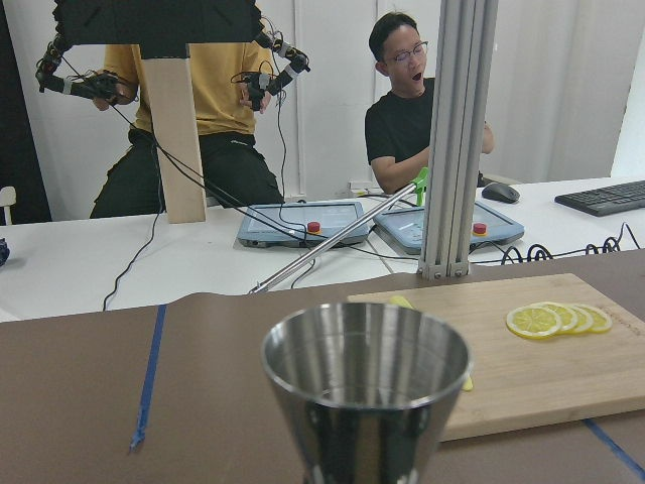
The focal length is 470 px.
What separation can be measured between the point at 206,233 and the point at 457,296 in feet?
2.329

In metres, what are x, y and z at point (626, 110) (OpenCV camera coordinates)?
(1.379, -0.611, 2.121)

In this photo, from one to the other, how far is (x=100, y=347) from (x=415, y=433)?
1.475 feet

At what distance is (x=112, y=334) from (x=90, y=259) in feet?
1.693

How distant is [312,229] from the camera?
1.036 metres

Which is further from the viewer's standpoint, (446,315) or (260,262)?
(260,262)

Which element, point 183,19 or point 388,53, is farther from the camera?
point 388,53

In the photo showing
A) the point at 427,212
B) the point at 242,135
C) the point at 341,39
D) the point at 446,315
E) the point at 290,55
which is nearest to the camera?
the point at 446,315

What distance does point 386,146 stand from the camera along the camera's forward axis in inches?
69.38

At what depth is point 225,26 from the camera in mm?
1052

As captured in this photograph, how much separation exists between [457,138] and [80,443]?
528mm

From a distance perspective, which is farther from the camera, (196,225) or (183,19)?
(196,225)

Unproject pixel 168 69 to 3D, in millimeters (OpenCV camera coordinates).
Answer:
(-351, -399, 1065)

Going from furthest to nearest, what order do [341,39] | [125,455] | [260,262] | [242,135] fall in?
[341,39] > [242,135] > [260,262] > [125,455]

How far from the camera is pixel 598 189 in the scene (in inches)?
53.84

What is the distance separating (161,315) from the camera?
0.605 meters

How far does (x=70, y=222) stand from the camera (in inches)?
48.25

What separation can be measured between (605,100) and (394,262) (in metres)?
1.863

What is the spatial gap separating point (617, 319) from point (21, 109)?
2322 millimetres

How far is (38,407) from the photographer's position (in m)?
0.453

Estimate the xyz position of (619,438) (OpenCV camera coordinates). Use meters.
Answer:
(0.259, 0.169, 0.408)

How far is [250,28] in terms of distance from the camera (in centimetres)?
106.6

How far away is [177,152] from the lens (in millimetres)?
1142
